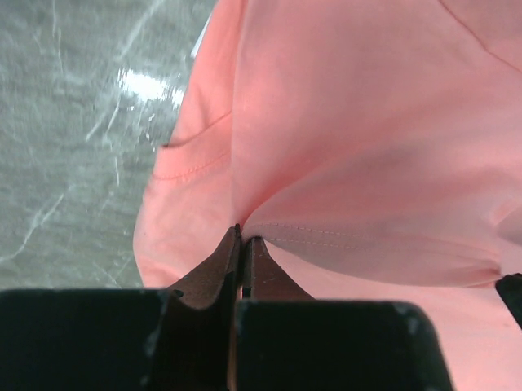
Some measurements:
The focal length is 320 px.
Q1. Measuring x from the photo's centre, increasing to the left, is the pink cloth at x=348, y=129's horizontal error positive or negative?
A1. Negative

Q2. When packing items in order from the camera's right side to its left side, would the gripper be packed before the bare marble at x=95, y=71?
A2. Yes

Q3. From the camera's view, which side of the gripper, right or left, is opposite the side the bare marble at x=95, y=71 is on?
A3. Right

